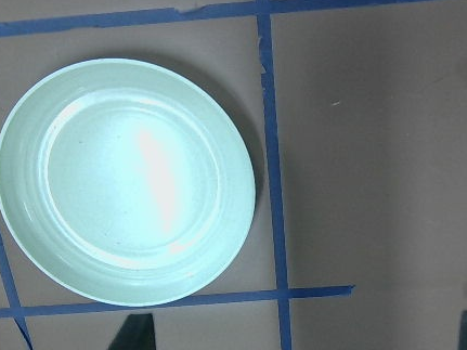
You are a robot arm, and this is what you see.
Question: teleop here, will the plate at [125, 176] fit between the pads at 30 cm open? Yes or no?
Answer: Yes.

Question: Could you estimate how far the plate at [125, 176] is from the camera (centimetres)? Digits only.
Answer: 40.0

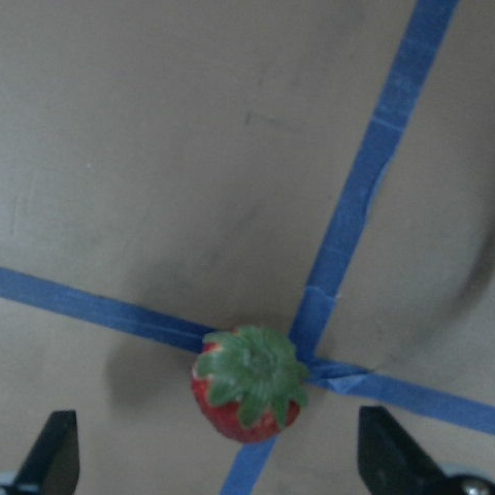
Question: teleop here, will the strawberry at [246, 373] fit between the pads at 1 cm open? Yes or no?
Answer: No.

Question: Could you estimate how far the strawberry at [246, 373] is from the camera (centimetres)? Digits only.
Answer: 12.6

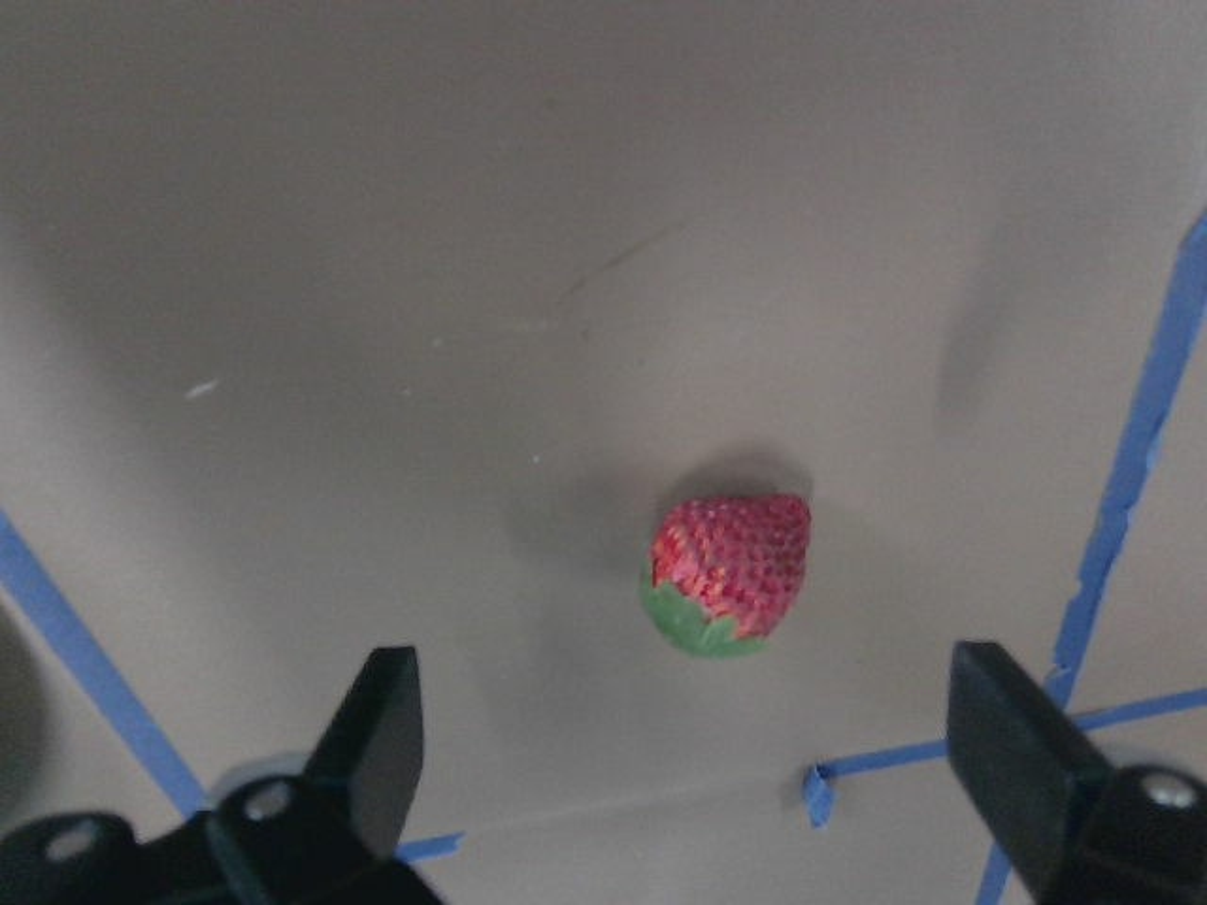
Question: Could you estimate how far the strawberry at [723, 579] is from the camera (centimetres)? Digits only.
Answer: 17.1

